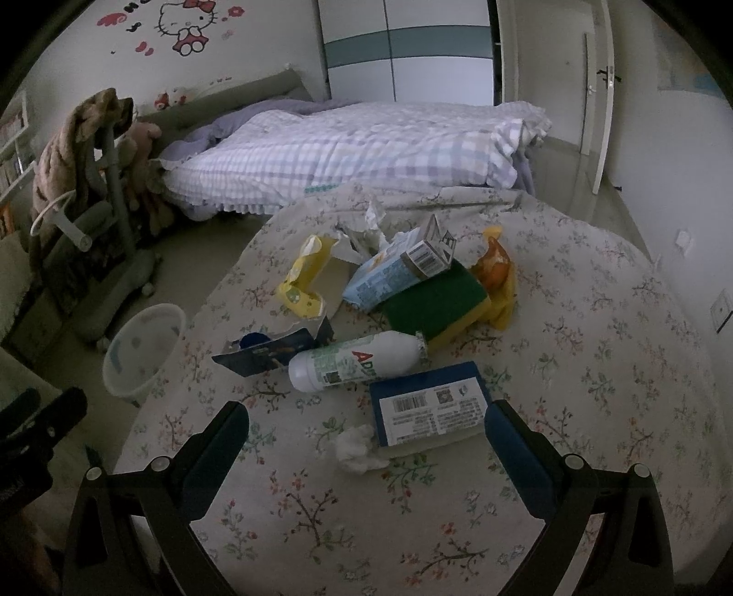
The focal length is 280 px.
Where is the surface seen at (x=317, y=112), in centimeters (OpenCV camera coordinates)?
(-32.5, -132.4, 140.5)

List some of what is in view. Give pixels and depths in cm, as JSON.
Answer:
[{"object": "desk", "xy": [595, 366], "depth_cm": 22.4}, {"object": "crumpled tissue", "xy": [355, 447], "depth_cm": 18.6}]

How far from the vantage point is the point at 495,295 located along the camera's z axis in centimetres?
25.8

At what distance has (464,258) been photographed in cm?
35.0

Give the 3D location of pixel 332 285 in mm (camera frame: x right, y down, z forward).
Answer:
(-38, -39, 296)

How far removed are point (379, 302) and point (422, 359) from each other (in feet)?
0.274

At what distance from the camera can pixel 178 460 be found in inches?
2.48

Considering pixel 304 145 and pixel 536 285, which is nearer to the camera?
pixel 536 285

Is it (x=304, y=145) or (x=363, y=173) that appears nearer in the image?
(x=363, y=173)

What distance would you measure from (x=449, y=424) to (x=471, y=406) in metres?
0.022

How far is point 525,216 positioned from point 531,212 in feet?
0.067

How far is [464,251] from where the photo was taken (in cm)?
35.9

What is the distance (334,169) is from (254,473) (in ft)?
1.838

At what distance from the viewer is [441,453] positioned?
195 millimetres

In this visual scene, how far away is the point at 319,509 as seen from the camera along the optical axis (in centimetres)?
17.2

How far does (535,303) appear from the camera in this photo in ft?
0.951

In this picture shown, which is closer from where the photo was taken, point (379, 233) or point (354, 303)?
point (354, 303)

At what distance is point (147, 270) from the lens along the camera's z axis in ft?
3.128
